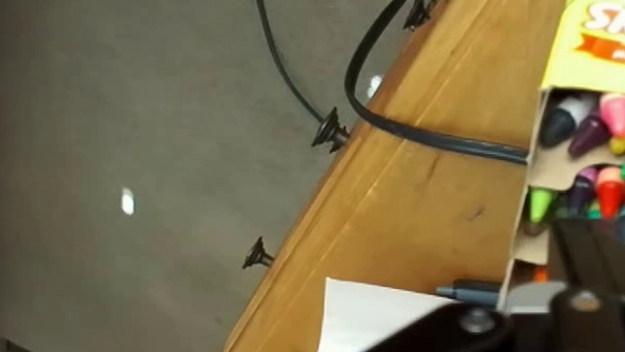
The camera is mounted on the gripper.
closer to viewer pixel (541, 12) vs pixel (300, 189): pixel (541, 12)
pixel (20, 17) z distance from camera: 1.65 m
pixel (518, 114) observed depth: 0.32 m
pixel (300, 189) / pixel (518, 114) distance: 1.38 m
